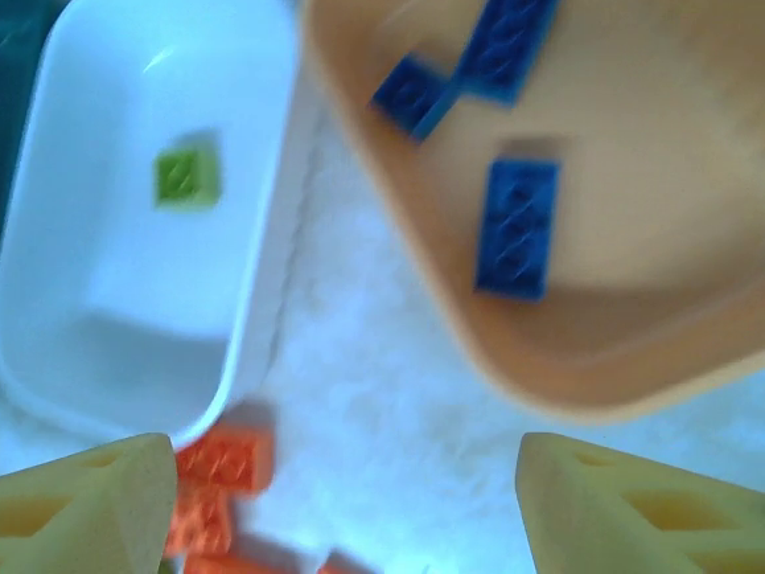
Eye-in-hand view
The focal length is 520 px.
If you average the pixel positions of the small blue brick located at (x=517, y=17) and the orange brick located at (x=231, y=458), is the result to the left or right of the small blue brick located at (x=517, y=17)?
left
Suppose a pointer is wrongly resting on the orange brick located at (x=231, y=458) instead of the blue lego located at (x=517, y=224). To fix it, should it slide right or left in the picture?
right
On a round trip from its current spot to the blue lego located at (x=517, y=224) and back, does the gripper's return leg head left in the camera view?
yes
